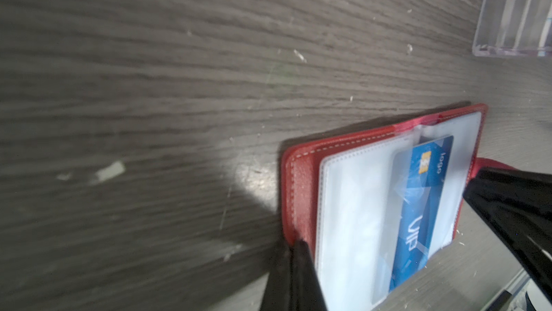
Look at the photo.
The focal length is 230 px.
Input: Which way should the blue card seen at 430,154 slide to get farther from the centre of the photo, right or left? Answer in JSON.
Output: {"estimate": "right"}
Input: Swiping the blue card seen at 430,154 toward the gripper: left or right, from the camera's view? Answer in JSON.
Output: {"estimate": "left"}
